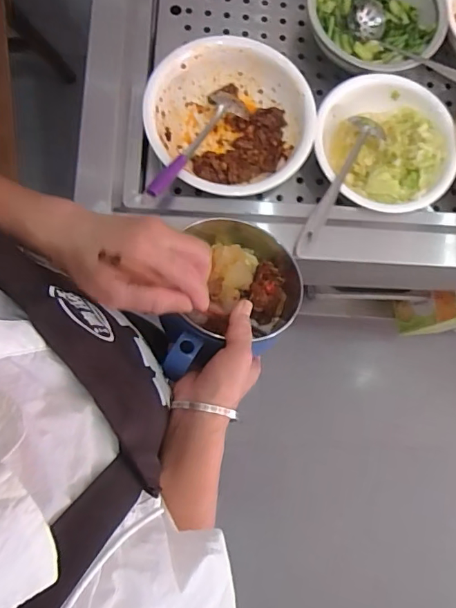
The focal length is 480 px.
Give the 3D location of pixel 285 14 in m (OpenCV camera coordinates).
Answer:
(0.099, -0.502, 0.839)

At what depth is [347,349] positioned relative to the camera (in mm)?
1512

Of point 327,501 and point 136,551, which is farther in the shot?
point 327,501

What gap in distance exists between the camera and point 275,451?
5.245 feet

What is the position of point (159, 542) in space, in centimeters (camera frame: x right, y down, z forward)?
(-3.8, 13.4, 27.4)

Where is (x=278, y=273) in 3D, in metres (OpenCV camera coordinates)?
(0.058, -0.035, 0.549)

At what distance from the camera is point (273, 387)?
157.1 centimetres

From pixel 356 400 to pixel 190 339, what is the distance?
3.981ft

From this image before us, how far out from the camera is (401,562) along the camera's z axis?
66.94 inches

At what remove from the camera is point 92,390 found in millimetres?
297

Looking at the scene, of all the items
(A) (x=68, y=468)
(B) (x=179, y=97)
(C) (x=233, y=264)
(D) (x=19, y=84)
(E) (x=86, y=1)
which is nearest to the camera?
(A) (x=68, y=468)

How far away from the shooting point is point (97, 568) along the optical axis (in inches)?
9.26

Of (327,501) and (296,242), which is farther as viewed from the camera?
(327,501)

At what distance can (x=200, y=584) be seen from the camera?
297 mm

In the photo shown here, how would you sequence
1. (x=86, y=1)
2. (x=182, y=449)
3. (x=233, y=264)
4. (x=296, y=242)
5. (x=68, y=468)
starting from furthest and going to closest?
(x=86, y=1)
(x=296, y=242)
(x=233, y=264)
(x=182, y=449)
(x=68, y=468)

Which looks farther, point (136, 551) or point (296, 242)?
point (296, 242)

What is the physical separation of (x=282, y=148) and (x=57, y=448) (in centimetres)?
62.3

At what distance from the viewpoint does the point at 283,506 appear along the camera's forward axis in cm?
167.1

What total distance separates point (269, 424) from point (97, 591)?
139.6cm

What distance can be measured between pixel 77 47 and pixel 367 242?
1.236m

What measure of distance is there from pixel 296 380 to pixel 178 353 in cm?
116.7

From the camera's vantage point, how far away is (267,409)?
158.3 centimetres

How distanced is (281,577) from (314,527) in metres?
0.209
